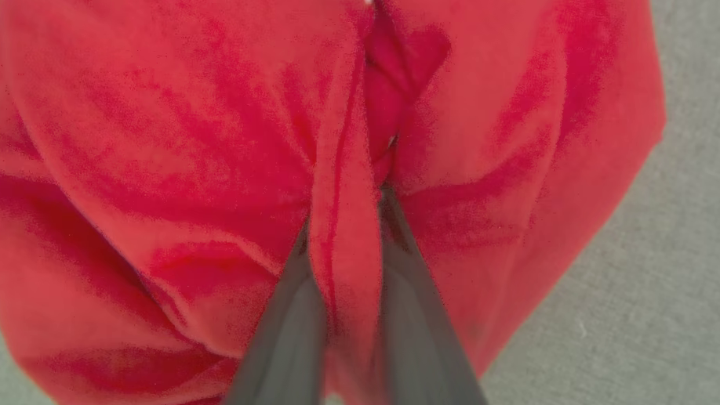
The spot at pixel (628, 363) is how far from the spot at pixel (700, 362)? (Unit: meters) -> Roughly 0.028 meters.
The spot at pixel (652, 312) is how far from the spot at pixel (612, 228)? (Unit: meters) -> Roughly 0.033 meters.
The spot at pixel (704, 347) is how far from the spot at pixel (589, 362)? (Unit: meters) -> Roughly 0.044 meters.
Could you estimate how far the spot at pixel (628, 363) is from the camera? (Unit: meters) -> Somewhere near 0.133 meters.
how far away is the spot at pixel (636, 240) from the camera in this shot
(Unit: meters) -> 0.130 meters from the camera.
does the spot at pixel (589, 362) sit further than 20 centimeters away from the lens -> No
